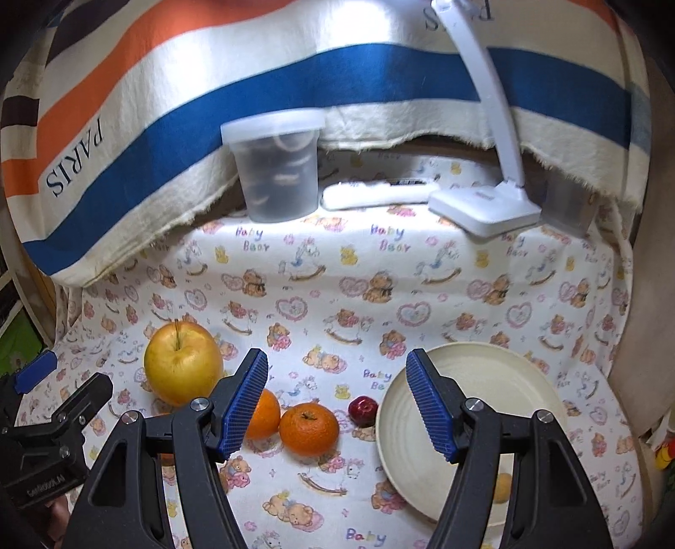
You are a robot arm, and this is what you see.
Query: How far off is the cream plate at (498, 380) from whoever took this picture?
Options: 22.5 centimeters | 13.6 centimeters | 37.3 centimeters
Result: 22.5 centimeters
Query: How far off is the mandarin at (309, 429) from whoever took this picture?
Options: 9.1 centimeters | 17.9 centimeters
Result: 17.9 centimeters
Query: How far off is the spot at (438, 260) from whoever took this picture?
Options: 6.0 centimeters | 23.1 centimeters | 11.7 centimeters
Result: 23.1 centimeters
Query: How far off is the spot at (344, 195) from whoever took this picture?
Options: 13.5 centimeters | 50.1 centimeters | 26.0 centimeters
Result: 26.0 centimeters
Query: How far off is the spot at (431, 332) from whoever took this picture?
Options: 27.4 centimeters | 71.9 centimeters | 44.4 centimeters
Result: 27.4 centimeters
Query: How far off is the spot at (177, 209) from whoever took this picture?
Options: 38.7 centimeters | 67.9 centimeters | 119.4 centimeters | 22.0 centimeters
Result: 22.0 centimeters
